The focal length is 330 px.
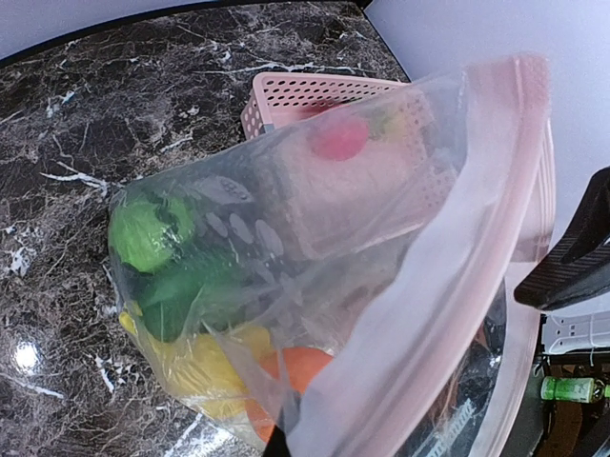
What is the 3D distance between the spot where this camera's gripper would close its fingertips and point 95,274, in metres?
0.278

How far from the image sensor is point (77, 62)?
30.4 cm

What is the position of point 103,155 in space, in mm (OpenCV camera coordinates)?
(-210, -81, 307)

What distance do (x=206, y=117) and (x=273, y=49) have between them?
0.559 feet

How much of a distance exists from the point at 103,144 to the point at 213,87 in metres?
0.159

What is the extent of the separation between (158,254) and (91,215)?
0.358 feet

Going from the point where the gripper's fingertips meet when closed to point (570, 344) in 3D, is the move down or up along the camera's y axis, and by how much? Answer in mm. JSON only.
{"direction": "down", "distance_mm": 114}

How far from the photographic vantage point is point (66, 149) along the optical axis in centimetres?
28.7

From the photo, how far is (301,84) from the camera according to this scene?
1.196ft

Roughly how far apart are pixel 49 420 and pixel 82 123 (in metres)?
0.320

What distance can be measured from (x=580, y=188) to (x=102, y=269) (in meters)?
0.783

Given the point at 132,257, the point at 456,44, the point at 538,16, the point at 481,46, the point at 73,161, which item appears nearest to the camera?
the point at 132,257

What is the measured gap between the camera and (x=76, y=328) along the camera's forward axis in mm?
261

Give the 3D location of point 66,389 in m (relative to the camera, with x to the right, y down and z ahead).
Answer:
(-0.228, 0.158, 0.241)

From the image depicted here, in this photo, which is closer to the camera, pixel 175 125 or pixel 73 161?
pixel 73 161

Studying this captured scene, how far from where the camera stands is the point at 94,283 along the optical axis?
280 mm

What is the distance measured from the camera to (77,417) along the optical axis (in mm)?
238

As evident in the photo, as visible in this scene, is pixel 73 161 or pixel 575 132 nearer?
pixel 73 161

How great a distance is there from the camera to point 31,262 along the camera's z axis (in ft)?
0.823

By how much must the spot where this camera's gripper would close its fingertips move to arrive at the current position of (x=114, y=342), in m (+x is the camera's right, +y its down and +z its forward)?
(-0.183, 0.057, 0.185)

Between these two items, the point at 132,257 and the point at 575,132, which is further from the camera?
the point at 575,132

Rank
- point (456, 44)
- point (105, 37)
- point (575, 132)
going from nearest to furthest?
point (105, 37), point (575, 132), point (456, 44)

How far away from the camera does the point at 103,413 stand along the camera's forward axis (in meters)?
0.252

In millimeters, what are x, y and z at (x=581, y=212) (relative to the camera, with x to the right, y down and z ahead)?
(97, -6, 82)

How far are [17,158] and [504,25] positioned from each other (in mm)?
781

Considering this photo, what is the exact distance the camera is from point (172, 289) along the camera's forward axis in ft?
0.795

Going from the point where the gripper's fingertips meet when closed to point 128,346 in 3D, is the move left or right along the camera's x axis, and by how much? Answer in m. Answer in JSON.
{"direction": "left", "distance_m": 0.170}
